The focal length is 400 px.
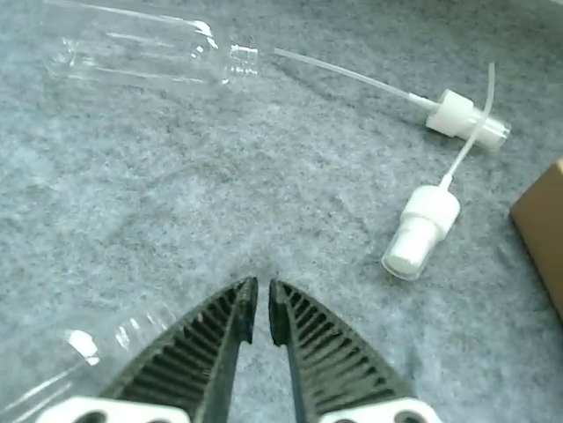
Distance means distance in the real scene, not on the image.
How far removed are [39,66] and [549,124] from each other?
311mm

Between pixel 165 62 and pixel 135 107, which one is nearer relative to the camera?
pixel 135 107

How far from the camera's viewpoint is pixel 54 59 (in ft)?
0.77

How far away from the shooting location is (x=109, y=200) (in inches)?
7.40

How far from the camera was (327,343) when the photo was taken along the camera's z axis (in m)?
0.10

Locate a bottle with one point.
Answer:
(80, 353)

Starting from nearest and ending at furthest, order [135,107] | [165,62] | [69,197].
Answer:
[69,197]
[135,107]
[165,62]

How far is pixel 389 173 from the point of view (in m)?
0.21

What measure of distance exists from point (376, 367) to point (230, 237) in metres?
0.11

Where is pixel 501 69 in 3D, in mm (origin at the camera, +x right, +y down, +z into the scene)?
(146, -99, 277)

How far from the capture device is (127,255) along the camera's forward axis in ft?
0.57

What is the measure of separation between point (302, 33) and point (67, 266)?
20.9 centimetres

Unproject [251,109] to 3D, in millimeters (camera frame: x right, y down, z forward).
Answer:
(-24, -59, 230)

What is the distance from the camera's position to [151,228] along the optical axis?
0.18m

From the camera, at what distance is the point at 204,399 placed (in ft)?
0.26

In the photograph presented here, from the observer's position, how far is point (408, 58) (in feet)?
0.90

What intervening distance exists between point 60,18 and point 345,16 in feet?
0.64

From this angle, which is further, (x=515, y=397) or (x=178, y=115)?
(x=178, y=115)
